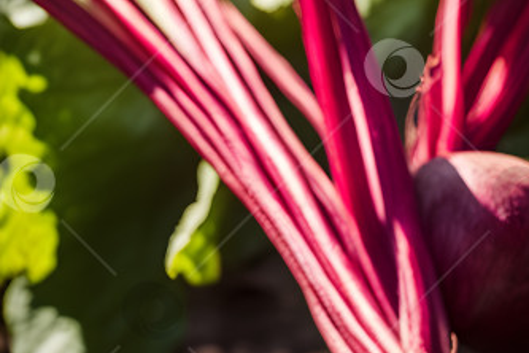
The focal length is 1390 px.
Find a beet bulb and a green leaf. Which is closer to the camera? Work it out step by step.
Beet bulb: pixel (512, 256), depth ~ 36.6 cm
Green leaf: pixel (197, 234), depth ~ 42.3 cm
Comparison: 36.6 < 42.3
Answer: beet bulb
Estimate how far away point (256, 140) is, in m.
0.388
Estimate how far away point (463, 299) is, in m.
0.370
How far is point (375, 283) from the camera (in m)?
0.365
